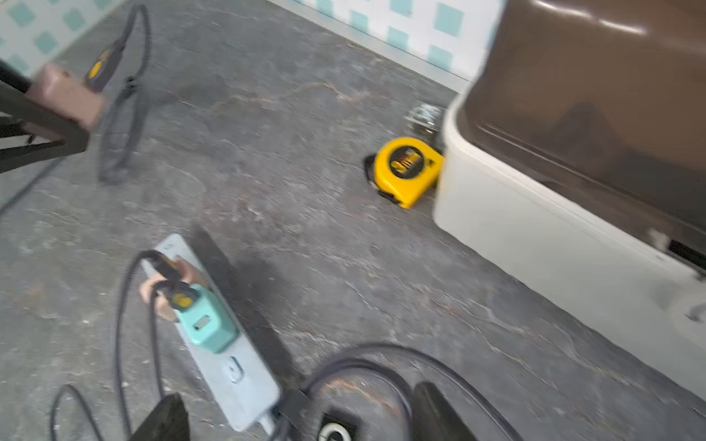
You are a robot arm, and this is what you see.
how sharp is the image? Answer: a bit blurry overall
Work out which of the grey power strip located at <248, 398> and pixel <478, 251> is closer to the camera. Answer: the grey power strip located at <248, 398>
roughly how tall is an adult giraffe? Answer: about 4.5 to 5.5 metres
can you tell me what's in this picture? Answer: a gripper with a plug is over a grey stone-look surface with a power strip, some dark cables, a yellow tape measure and a white bin with a brown lid.
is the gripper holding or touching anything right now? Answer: it looks like it's holding a pinkish-beige plug with a dark cable.
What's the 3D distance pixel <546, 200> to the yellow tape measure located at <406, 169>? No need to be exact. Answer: 5in
